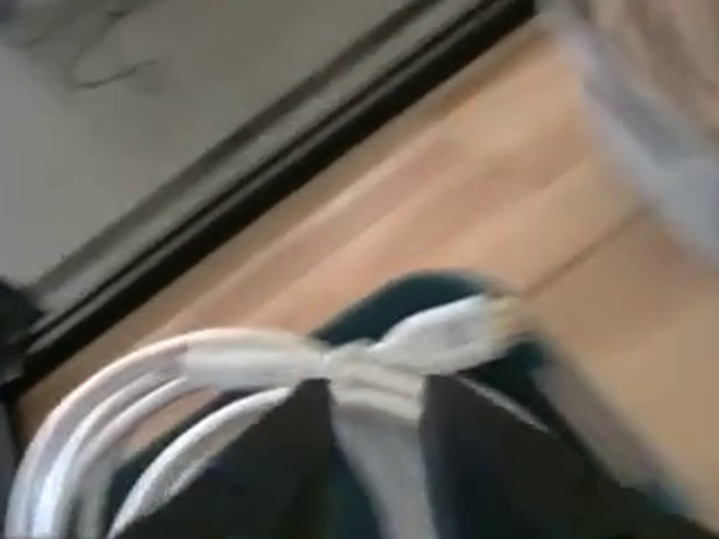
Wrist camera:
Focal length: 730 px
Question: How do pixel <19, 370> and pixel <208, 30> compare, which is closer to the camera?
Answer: Pixel <19, 370>.

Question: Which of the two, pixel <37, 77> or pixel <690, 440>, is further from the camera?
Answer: Pixel <37, 77>.

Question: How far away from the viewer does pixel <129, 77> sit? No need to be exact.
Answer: 205 cm.

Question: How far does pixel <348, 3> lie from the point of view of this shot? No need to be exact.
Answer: 191 cm.

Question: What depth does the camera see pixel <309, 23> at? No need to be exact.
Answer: 191 cm.

